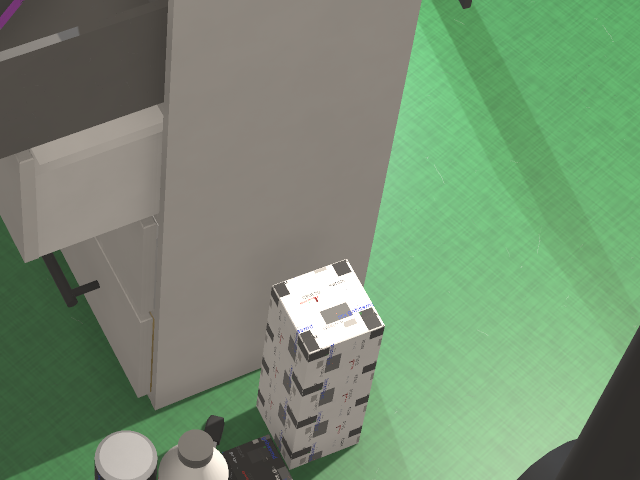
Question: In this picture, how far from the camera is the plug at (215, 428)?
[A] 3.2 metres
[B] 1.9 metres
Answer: [B]

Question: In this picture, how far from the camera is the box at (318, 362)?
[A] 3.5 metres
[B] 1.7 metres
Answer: [B]

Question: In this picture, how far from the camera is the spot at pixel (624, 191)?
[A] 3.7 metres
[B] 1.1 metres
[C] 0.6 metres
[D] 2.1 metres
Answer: [D]

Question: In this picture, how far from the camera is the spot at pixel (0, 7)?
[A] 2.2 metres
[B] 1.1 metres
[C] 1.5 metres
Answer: [C]

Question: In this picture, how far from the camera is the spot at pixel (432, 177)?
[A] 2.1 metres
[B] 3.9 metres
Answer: [A]

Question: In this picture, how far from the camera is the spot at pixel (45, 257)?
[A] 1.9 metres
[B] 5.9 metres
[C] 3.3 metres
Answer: [A]

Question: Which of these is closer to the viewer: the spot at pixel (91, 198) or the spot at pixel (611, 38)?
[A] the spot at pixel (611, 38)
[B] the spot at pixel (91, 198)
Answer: [B]

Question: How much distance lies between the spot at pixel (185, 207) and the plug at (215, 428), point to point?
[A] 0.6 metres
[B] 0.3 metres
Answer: [B]

